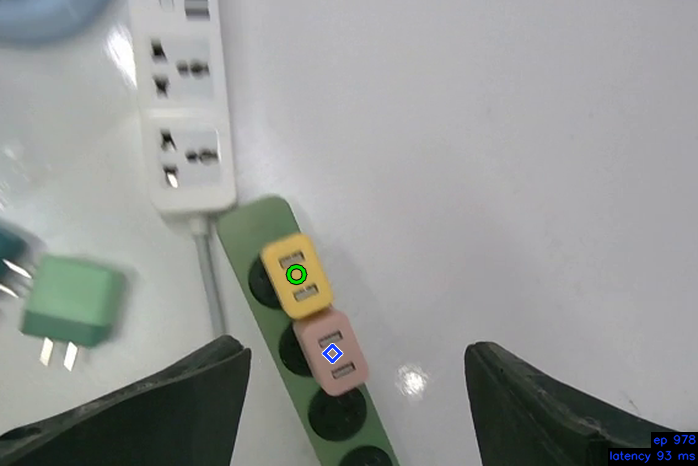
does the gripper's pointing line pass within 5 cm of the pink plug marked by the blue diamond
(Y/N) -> N.
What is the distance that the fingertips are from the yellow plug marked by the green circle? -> The yellow plug marked by the green circle is 10.0 cm away.
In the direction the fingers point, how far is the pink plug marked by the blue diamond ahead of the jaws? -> 5.2 cm forward.
